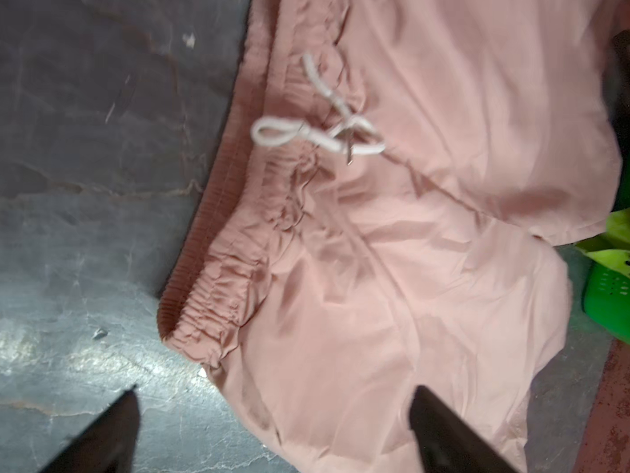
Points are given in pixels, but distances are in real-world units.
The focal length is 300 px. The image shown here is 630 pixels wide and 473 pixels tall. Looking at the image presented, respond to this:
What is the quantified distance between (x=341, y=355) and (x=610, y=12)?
22.49 inches

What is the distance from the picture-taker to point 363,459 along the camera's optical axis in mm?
216

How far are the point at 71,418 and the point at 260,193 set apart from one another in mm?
149

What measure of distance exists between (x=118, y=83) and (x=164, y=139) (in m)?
0.032

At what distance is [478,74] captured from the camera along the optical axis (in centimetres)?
27.5

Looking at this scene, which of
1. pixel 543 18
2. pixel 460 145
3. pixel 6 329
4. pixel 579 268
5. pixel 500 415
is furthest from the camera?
pixel 579 268

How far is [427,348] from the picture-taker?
285 millimetres

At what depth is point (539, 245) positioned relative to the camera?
0.327 metres

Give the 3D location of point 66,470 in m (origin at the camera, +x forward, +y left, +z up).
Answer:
(0.058, 0.053, -0.047)

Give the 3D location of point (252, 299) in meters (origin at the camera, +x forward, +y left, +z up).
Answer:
(0.160, 0.035, -0.032)

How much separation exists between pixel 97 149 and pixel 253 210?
0.272 feet

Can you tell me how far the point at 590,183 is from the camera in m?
0.423

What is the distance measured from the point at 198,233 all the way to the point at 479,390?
34.2cm

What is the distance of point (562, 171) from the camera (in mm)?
420

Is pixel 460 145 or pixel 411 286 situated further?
pixel 460 145

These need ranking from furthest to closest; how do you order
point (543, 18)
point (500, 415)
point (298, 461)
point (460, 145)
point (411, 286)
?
point (500, 415)
point (543, 18)
point (460, 145)
point (411, 286)
point (298, 461)

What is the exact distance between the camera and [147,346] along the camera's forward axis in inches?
6.36

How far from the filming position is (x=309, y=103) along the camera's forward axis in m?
0.176

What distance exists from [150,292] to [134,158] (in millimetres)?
69

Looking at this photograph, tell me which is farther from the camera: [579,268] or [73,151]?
[579,268]

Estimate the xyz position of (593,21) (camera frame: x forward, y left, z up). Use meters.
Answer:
(0.427, -0.345, 0.254)

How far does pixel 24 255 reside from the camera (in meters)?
0.124

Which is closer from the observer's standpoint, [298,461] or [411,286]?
[298,461]
